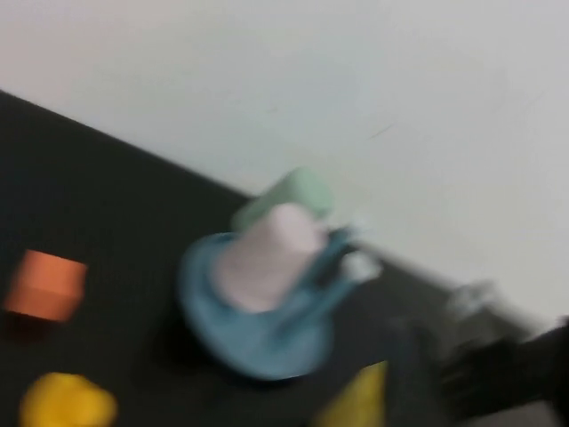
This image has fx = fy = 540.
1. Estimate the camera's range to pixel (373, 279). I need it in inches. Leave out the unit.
33.6
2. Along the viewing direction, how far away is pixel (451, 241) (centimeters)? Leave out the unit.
89.8
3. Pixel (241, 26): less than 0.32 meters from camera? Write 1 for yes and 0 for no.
0
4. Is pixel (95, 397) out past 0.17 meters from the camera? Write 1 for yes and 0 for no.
1
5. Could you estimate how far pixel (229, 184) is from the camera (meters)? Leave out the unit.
0.775
